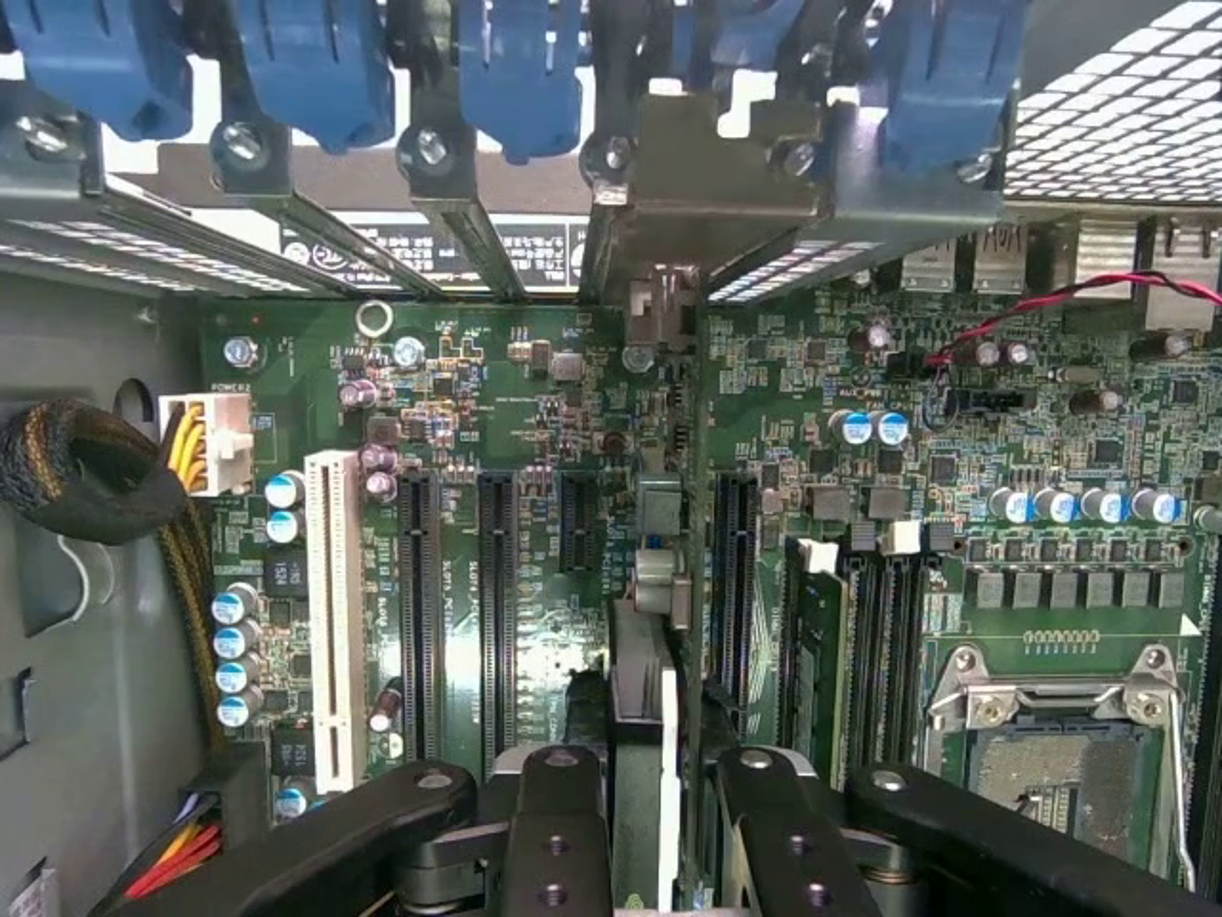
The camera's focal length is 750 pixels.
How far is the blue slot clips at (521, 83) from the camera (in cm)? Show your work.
Actual size ≈ 1.2 cm
Opposite edges: (459, 83), (579, 83)
Size in pixels = 579 - 459 = 120 px
Distance = focal length × actual size / size in pixels = 750 × 1.2 / 120 = 7.5 cm
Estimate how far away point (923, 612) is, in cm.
20.2
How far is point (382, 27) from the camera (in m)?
0.072
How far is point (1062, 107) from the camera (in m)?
0.104
